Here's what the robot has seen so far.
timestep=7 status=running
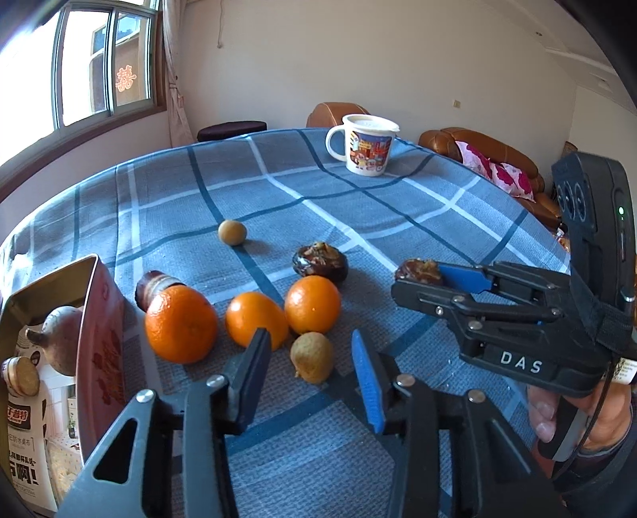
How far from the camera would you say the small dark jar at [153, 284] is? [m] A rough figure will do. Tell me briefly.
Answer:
Roughly 0.14 m from the viewpoint.
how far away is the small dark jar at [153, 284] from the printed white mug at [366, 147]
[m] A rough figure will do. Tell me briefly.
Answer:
Straight line: 0.36 m.
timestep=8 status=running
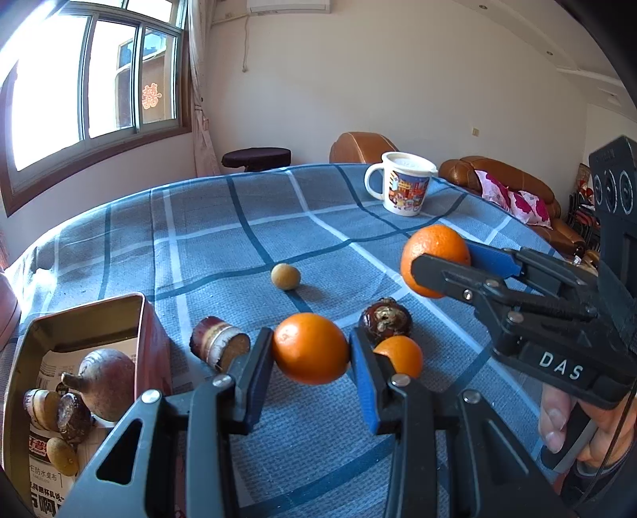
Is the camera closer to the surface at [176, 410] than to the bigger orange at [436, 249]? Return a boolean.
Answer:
True
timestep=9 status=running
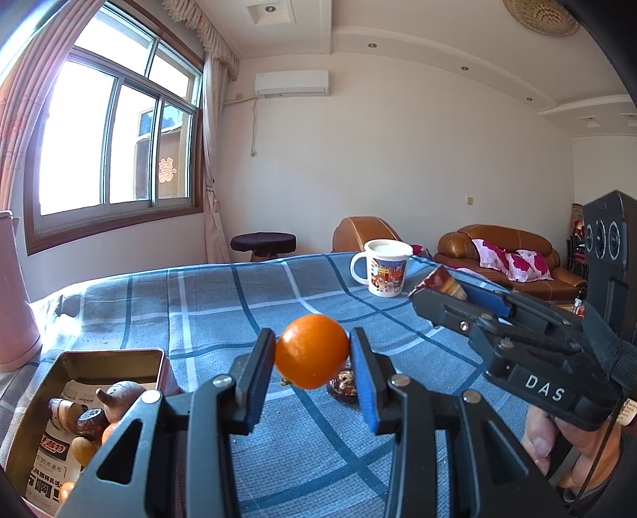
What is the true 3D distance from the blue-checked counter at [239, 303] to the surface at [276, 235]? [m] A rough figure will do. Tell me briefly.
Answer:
Looks like 1.92 m.
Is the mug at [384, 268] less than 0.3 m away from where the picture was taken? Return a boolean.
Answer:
False
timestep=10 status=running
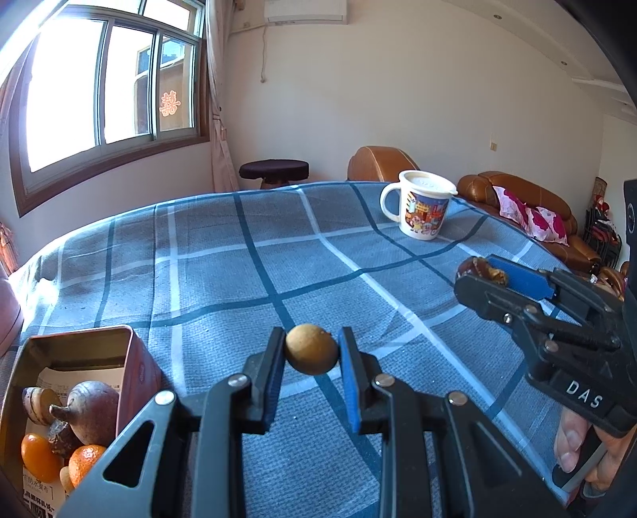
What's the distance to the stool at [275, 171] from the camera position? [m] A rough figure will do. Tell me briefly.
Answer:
About 1.82 m.
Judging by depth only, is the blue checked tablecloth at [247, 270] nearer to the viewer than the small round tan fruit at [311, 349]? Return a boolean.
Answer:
False
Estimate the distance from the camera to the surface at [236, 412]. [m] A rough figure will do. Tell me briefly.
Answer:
Around 0.07 m.
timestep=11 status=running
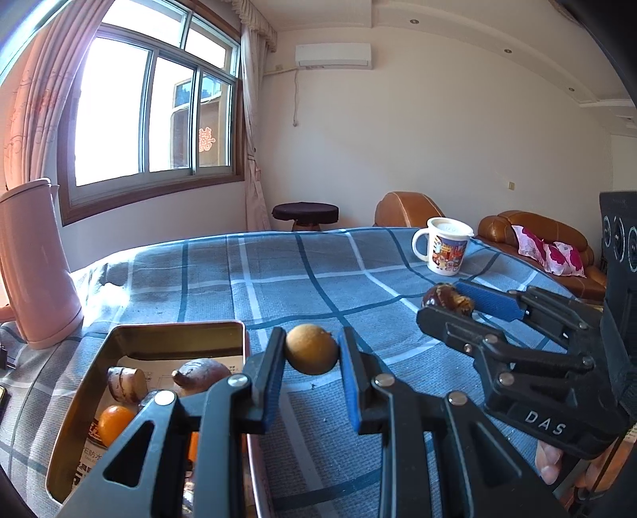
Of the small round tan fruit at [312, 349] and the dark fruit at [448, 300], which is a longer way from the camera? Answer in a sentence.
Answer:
The farther one is the dark fruit.
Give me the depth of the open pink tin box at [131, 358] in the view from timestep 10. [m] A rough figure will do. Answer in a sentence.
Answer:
It's roughly 0.12 m from the lens.
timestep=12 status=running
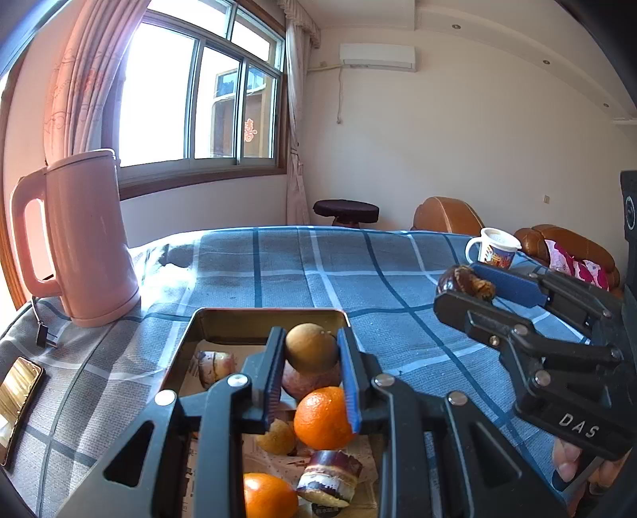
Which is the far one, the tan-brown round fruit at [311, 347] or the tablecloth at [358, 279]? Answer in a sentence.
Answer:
I'd go with the tablecloth.
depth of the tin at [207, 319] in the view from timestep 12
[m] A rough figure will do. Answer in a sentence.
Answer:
It's roughly 0.23 m from the lens.
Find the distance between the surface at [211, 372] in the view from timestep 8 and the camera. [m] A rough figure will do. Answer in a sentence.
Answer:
The surface at [211, 372] in the view from timestep 8 sits about 0.15 m away.
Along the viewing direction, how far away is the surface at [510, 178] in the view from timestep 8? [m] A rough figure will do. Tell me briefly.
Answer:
1.92 m or so.
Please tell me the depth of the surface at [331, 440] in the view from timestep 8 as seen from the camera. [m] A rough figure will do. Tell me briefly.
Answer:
0.12 m or so.
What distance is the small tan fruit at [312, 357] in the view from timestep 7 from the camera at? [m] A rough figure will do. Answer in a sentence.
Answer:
That's 0.13 m.
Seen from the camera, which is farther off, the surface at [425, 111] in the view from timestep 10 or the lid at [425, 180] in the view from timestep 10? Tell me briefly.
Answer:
the surface at [425, 111] in the view from timestep 10
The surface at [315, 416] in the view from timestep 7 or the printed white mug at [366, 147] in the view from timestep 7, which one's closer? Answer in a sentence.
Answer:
The surface at [315, 416] in the view from timestep 7 is the nearer one.
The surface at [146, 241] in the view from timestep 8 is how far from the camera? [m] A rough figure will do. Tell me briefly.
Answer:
0.27 m, roughly.
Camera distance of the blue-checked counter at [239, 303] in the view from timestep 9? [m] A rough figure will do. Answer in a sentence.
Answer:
It's 0.41 m away.
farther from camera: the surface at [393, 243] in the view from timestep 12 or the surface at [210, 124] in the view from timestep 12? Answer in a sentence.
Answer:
The surface at [210, 124] in the view from timestep 12, it's more distant.
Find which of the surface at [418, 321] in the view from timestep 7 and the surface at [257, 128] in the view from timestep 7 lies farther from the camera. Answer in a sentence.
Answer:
The surface at [257, 128] in the view from timestep 7 is deeper.
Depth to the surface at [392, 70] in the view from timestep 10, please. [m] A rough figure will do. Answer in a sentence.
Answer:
I'd say 1.63 m.
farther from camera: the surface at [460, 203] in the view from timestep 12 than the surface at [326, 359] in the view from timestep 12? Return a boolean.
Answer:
True
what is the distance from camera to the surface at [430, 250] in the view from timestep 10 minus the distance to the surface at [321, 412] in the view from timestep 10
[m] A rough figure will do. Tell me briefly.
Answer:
About 0.21 m further away.
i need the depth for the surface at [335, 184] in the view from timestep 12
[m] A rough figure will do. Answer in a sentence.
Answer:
I'd estimate 2.50 m.
